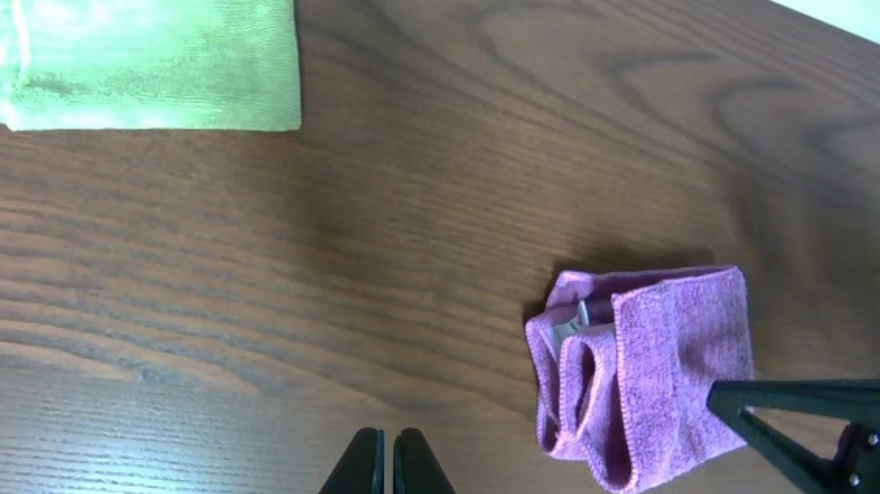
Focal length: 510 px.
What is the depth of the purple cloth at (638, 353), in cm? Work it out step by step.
Real size ≈ 12.7 cm
Opposite edges: (636, 273), (644, 490)
Size in the image = √((644 - 636)² + (490 - 273)²) = 217 px
Distance = focal length × real size / size in the image = 510 × 12.7 / 217 = 29.8 cm
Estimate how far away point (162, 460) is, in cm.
25.7
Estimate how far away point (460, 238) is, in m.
0.313
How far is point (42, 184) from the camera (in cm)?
25.4
